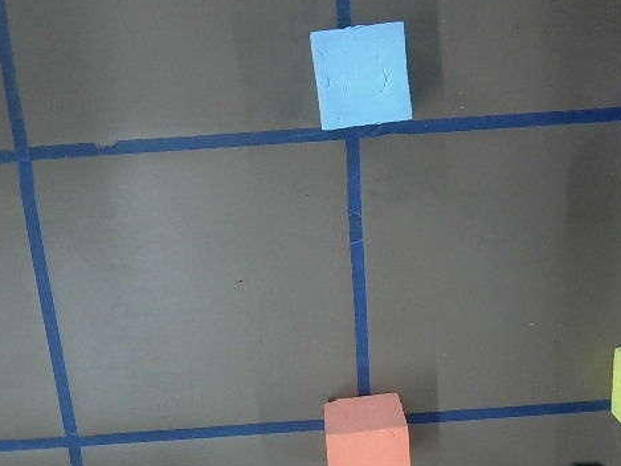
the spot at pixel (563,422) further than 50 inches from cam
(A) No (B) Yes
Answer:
A
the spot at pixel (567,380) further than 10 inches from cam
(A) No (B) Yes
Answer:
B
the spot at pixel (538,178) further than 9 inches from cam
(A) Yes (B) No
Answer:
A
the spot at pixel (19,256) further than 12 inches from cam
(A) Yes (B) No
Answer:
A
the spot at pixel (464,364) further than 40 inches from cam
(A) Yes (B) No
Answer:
B
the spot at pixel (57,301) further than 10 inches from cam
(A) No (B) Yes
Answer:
B
